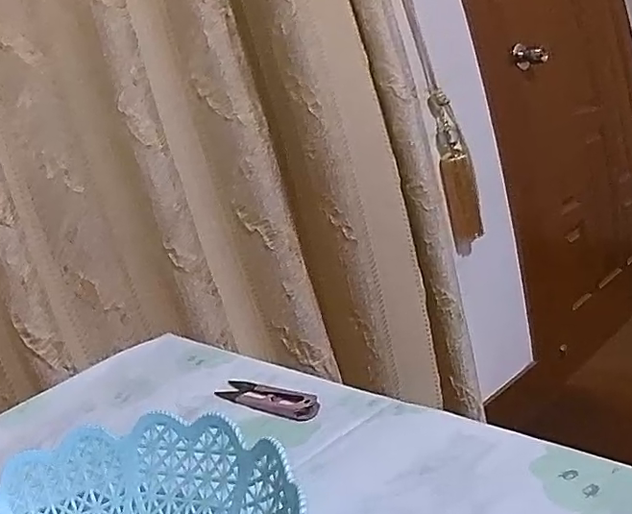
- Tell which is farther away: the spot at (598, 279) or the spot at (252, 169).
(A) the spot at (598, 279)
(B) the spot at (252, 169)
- (A)
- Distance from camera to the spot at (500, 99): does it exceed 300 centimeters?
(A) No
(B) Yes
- (A)
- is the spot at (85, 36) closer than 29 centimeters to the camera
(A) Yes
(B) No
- (B)
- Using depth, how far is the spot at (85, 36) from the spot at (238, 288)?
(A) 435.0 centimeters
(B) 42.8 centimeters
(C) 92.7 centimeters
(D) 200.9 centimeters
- (B)
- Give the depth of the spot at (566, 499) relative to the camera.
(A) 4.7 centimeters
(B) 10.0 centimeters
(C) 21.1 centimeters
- (C)
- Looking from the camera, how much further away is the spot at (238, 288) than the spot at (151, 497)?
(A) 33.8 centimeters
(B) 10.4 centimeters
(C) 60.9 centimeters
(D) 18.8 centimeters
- (C)
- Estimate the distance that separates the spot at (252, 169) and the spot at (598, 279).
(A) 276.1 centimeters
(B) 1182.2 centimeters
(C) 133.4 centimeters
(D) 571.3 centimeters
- (C)
